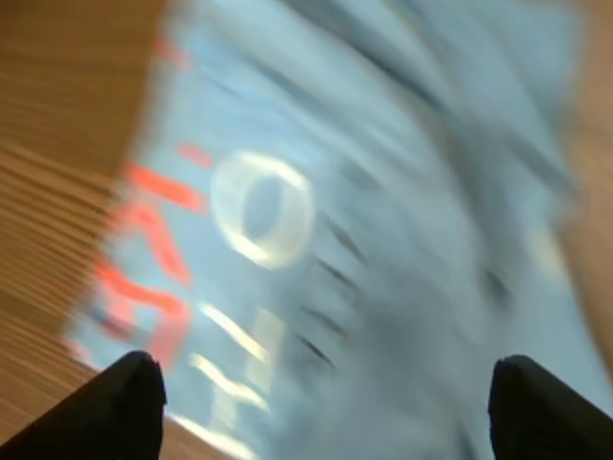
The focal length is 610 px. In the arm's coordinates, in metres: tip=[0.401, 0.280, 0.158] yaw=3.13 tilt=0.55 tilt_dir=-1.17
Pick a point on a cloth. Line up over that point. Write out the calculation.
Cloth: pixel (332, 270)
Spot straight below the gripper: (409, 284)
Offset right in the picture ~ -0.027 m
Offset up in the picture ~ 0.005 m
Picture right, in the arm's axes = (cos(yaw), sin(yaw)) = (cos(3.13), sin(3.13)) = (-1.000, 0.012)
Picture up, in the arm's axes = (-sin(yaw), cos(yaw)) = (-0.012, -1.000)
Move = offset right * picture right + offset up * picture up = -0.027 * (-1.000, 0.012) + 0.005 * (-0.012, -1.000) = (0.027, -0.005) m
Target = tip + move = (0.401, 0.280) + (0.027, -0.005) = (0.428, 0.275) m
Distance to move = sqrt(0.027**2 + (-0.005)**2) = 0.027 m
Lined up already (within 0.02 m)? 0.027 >= 0.02, so no
